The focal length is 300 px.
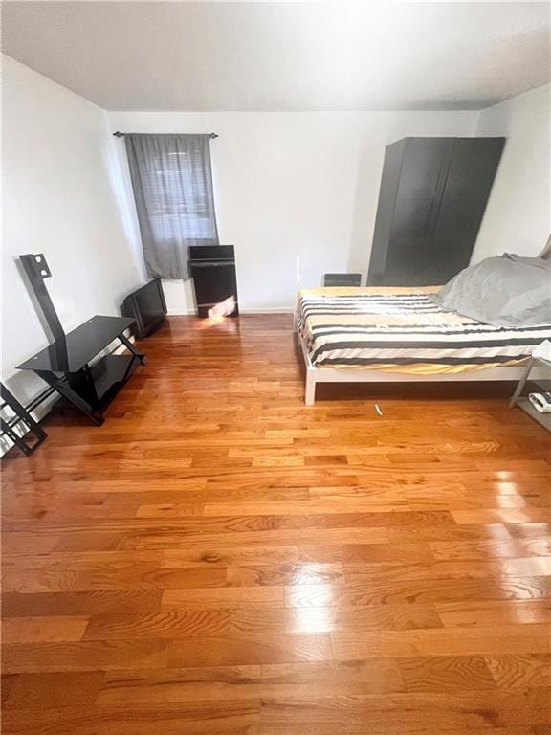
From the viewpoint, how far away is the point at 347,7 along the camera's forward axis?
1.42 metres

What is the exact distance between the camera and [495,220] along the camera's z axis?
309cm

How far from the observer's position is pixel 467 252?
3340 millimetres

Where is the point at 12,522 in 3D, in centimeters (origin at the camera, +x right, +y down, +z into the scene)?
(-131, 77, 147)

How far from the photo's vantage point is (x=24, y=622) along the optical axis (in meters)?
1.11

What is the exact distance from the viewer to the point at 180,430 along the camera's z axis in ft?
6.60

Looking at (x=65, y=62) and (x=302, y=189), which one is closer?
(x=65, y=62)

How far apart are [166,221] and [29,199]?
155 centimetres

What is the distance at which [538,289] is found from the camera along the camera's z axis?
6.93ft

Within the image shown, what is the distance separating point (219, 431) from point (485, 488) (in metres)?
1.57

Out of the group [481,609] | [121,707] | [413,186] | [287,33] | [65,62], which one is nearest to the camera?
[121,707]

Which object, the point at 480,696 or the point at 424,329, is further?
the point at 424,329

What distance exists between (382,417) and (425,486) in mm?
583

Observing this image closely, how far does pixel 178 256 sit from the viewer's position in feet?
11.9

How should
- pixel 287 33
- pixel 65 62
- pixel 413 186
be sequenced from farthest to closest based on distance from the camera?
pixel 413 186 → pixel 65 62 → pixel 287 33

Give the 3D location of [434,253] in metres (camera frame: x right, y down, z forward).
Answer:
(1.78, -1.28, 3.30)

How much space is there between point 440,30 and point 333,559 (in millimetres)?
2780

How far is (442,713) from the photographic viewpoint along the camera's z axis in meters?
0.90

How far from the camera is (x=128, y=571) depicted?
126 centimetres

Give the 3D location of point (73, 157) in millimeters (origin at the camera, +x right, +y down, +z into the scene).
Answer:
(-1762, -1829, 2570)

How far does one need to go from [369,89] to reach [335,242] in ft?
4.94

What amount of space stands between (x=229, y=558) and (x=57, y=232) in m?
2.70
